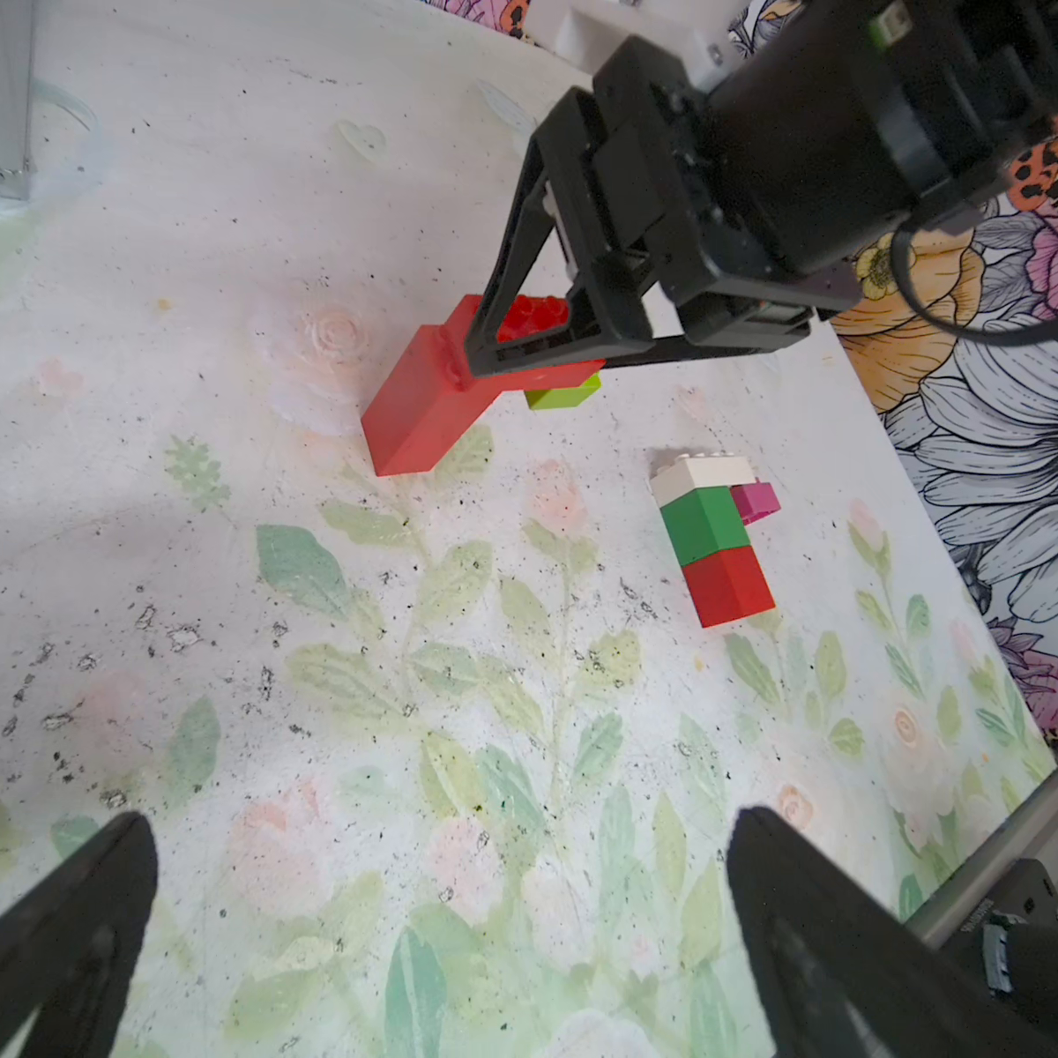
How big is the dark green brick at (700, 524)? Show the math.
Actual size ≈ 4.3 cm
Edge pixels: (670, 536), (737, 511)
Apparent size = √((737 − 670)² + (536 − 511)²) = 72 px
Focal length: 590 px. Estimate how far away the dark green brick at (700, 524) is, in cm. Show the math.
Depth = focal length × actual size ÷ apparent size = 590 × 4.3 ÷ 72 = 35.2 cm
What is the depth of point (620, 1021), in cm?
25.8
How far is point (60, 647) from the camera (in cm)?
21.6
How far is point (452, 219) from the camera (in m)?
0.41
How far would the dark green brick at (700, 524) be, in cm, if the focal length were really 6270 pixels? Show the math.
Depth = focal length × actual size ÷ apparent size = 6270 × 4.3 ÷ 72 = 374.5 cm
